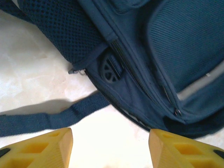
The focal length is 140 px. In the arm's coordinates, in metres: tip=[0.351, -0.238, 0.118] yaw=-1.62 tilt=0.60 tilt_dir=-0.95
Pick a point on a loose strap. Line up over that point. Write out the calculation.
Loose strap: pixel (52, 117)
Spot straight below the gripper: (75, 105)
Gap right in the image ≈ -0.028 m
Gap up in the image ≈ -0.011 m
Image right, in the arm's axes = (cos(yaw), sin(yaw)) = (cos(-1.62), sin(-1.62)) = (-0.049, -0.999)
Image up, in the arm's axes = (-sin(yaw), cos(yaw)) = (0.999, -0.049)
Move = gap right × image right + gap up × image up = -0.028 × (-0.049, -0.999) + (-0.011) × (0.999, -0.049) = (-0.010, 0.029) m
New position = tip + move = (0.351, -0.238) + (-0.010, 0.029) = (0.341, -0.209) m
Length of the move = √((-0.010)² + 0.029²) = 0.031 m
Lined up before the move (within 0.02 m)? 0.031 ≥ 0.02, so no
